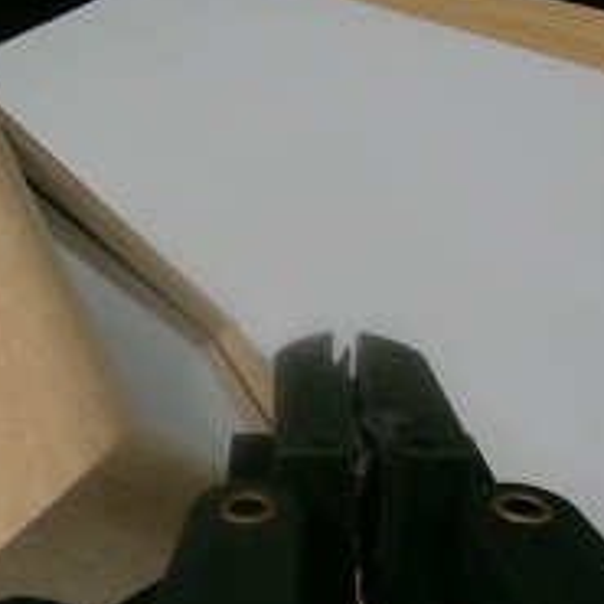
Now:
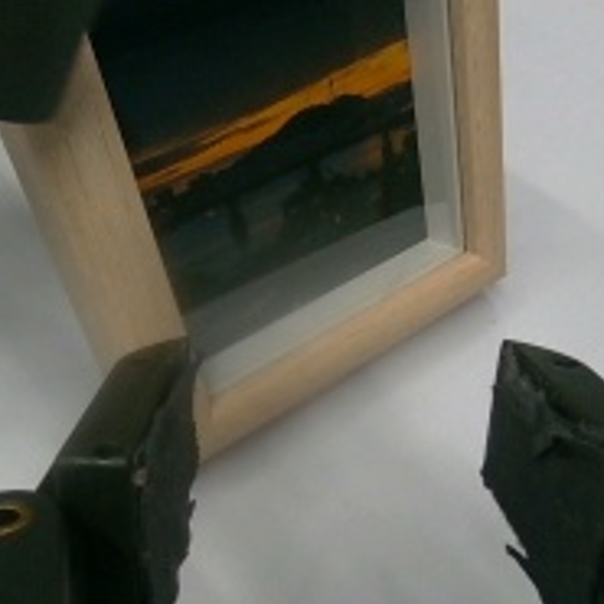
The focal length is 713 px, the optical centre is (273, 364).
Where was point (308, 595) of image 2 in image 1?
out of view
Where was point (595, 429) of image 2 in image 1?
on the gripper
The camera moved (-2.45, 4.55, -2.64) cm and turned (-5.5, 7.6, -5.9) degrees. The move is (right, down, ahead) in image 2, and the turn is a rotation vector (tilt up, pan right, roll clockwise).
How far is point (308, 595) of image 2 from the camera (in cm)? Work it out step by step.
Same point in image 1: out of view, so can't triangulate
Depth ~ 16.7 cm
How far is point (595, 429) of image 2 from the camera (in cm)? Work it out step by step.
Same point in image 1: it moves with the camera, so can't triangulate
Depth ~ 7.4 cm
